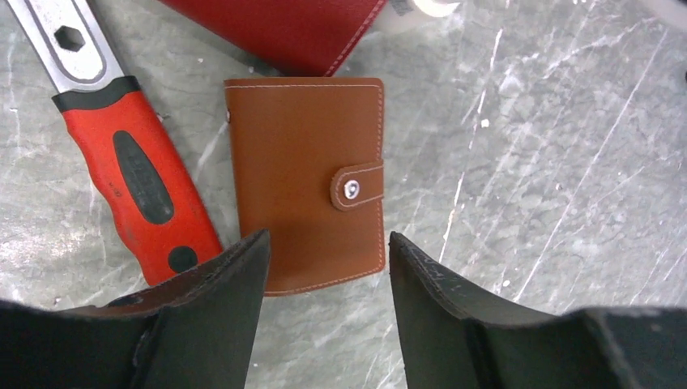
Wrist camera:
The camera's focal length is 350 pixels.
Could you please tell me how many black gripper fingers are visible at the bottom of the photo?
There are two black gripper fingers.

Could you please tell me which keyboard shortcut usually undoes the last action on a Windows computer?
Ctrl+Z

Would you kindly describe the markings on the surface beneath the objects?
The grey surface has pale streaks and a mottled, marble-like look.

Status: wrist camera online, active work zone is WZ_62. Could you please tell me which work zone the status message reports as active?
The active work zone is WZ_62.

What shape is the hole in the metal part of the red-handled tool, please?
Hexagonal

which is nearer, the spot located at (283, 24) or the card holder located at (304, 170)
spot located at (283, 24)

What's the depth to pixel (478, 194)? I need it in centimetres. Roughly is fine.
26

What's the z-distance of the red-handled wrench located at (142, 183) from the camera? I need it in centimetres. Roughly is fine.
14

